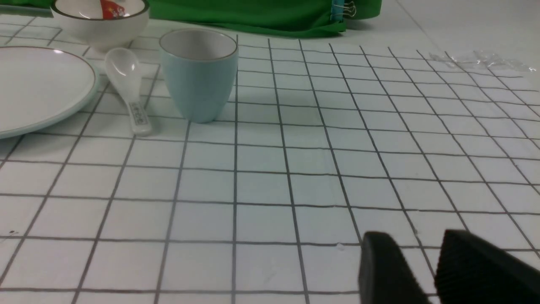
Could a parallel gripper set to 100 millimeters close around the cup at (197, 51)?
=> yes
